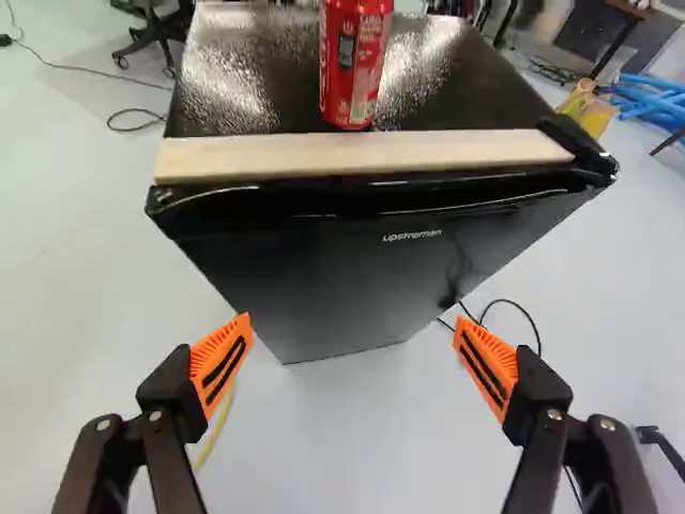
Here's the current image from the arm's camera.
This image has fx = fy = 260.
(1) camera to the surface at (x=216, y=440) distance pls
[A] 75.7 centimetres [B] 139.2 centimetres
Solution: A
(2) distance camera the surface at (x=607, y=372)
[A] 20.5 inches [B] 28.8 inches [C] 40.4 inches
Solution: C
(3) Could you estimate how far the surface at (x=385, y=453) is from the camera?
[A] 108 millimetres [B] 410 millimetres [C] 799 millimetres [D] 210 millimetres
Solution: C
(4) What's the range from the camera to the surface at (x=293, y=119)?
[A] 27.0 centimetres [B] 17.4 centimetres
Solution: A
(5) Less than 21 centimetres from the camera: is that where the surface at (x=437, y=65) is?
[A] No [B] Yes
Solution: A
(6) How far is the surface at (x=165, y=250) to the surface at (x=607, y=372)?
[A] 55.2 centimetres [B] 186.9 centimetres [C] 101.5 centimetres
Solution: B
